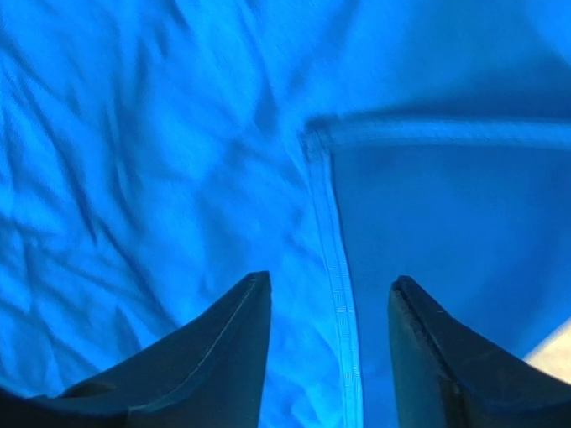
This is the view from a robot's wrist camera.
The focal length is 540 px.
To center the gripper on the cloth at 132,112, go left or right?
left

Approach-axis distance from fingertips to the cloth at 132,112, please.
roughly 7.6 cm

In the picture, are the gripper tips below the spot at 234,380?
no

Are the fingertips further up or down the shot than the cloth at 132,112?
down

